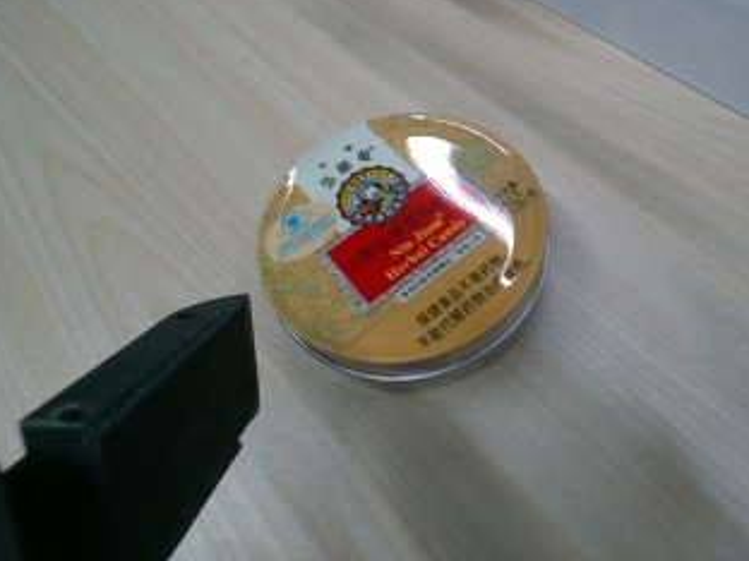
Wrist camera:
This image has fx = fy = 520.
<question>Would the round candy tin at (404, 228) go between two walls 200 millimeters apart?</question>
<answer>Yes.</answer>
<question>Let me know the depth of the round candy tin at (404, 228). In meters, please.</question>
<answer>About 0.123 meters.</answer>
